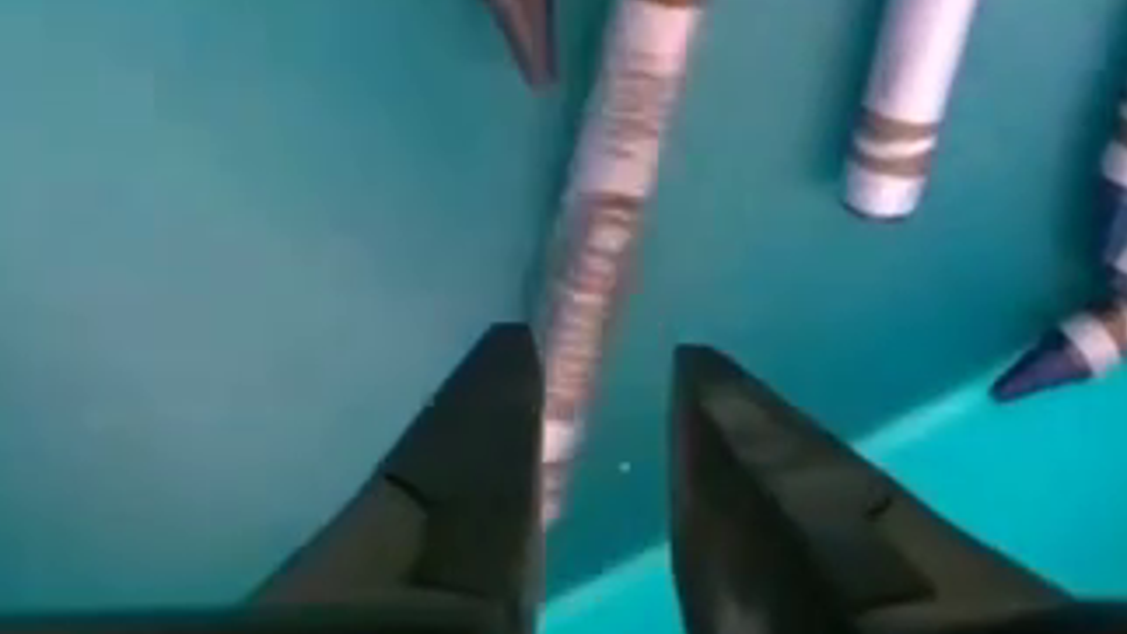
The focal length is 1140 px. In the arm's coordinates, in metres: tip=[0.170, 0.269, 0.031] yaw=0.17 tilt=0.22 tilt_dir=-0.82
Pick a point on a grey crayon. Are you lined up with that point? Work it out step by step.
Grey crayon: pixel (624, 131)
Going straight down, the gripper lands at: (582, 304)
Gap right in the image ≈ 0.003 m
Gap up in the image ≈ 0.020 m
Image right, in the arm's axes = (cos(yaw), sin(yaw)) = (cos(0.17), sin(0.17)) = (0.986, 0.169)
Image up, in the arm's axes = (-sin(yaw), cos(yaw)) = (-0.169, 0.986)
Move = gap right × image right + gap up × image up = 0.003 × (0.986, 0.169) + 0.020 × (-0.169, 0.986) = (0.000, 0.020) m
New position = tip + move = (0.170, 0.269) + (0.000, 0.020) = (0.170, 0.289) m
Length of the move = √(0.000² + 0.020²) = 0.02000 m
Lined up (within 0.02 m)? 0.02000 ≥ 0.02, so no
